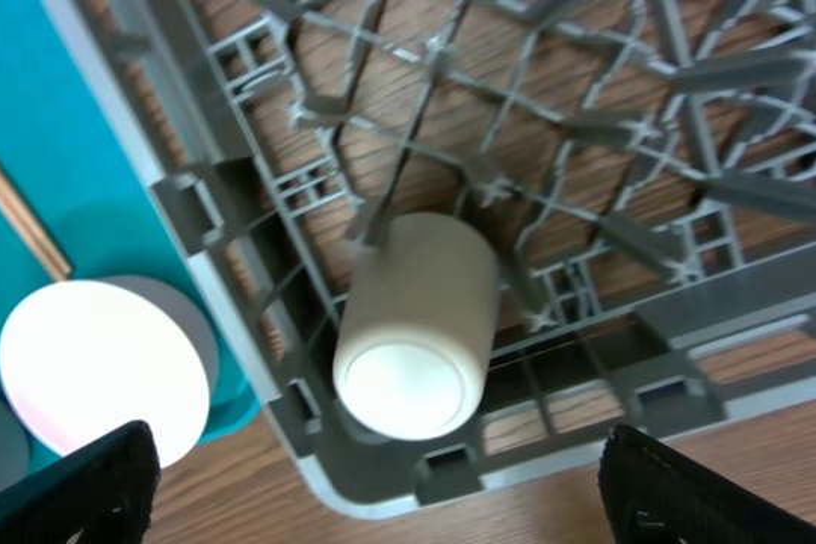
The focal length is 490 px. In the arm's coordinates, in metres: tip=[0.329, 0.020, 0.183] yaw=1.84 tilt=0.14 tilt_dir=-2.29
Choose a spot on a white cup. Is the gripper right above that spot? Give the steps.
White cup: pixel (417, 327)
Spot straight below the gripper: (398, 279)
Gap right in the image: about 0.008 m
Gap up in the image: about -0.011 m
Image right, in the arm's axes = (cos(yaw), sin(yaw)) = (cos(1.84), sin(1.84)) = (-0.266, 0.964)
Image up, in the arm's axes = (-sin(yaw), cos(yaw)) = (-0.964, -0.266)
Move = gap right * image right + gap up * image up = 0.008 * (-0.266, 0.964) + (-0.011) * (-0.964, -0.266) = (0.008, 0.011) m
Goal = tip + move = (0.329, 0.020) + (0.008, 0.011) = (0.337, 0.031) m
Distance to move = sqrt(0.008^2 + 0.011^2) = 0.014 m
Lined up (within 0.02 m)? 0.014 < 0.02, so yes
